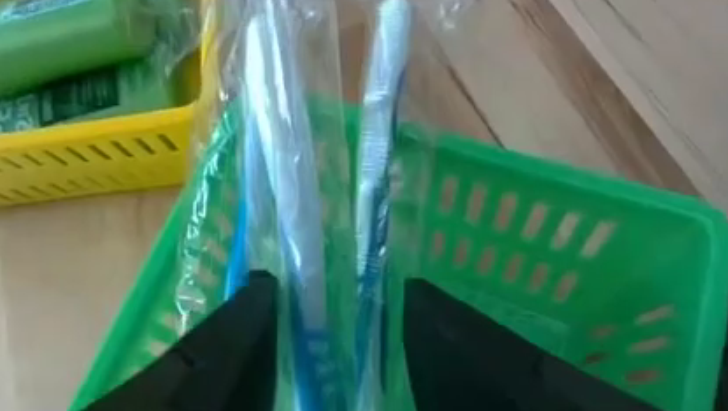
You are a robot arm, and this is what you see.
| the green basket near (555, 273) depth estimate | 0.16 m |
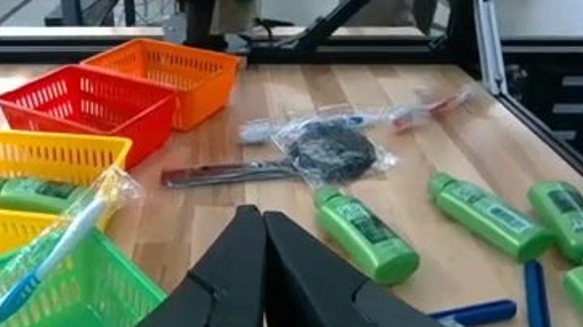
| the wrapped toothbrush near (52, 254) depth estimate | 0.29 m |
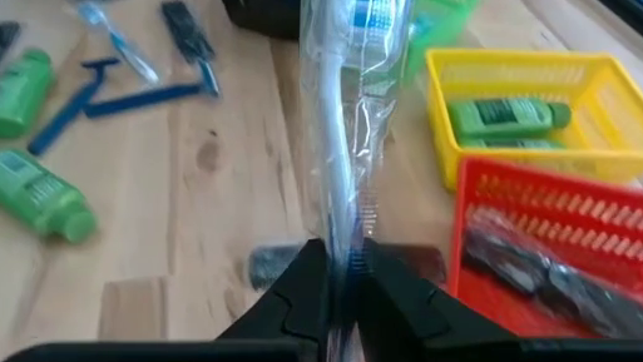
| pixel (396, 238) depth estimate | 0.28 m |
